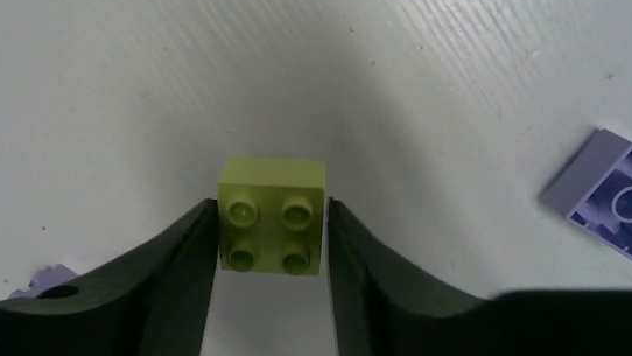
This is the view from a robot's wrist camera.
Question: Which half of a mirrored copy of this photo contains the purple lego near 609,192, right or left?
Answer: Left

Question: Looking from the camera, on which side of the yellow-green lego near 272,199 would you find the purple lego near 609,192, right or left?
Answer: Right

